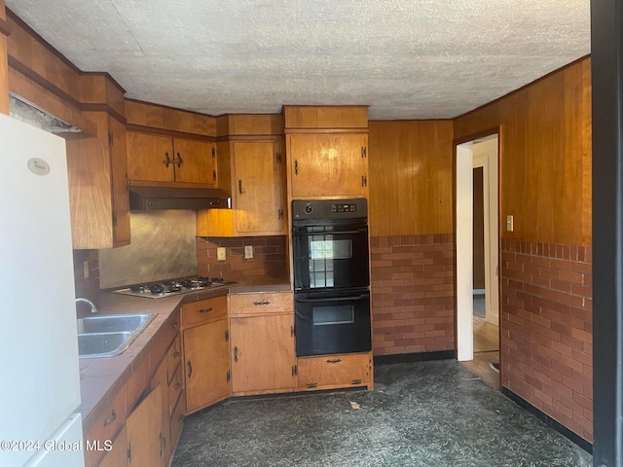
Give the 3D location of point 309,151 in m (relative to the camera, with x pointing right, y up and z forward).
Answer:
(-0.02, 0.63, 3.02)

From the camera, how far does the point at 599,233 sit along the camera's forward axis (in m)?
0.56

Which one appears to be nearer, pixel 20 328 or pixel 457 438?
pixel 20 328

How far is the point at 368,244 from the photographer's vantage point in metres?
3.11

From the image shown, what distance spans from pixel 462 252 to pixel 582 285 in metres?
1.43

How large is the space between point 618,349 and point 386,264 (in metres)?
3.17

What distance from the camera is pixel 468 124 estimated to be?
3453 millimetres

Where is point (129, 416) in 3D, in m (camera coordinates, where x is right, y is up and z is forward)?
(-0.71, -0.72, 1.55)

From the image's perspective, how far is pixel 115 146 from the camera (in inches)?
95.9

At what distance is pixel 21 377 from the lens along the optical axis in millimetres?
759

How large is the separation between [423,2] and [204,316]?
230 cm

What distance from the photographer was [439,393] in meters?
3.10

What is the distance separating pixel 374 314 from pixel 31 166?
10.5ft

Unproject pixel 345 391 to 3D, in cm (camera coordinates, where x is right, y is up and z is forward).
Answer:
(27, -126, 314)

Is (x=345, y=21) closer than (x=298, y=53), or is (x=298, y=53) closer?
(x=345, y=21)

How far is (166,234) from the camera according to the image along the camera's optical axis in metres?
3.28

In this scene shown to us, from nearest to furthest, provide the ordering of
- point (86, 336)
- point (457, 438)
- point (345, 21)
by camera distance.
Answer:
point (345, 21) → point (86, 336) → point (457, 438)

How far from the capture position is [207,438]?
8.33ft

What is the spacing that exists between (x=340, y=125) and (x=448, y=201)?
137cm

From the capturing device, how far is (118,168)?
2.46 m

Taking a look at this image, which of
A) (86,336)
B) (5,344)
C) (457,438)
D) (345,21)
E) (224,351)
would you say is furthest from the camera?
(224,351)

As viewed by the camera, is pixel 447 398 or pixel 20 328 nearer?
pixel 20 328

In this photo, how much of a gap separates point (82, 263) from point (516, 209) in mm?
3029
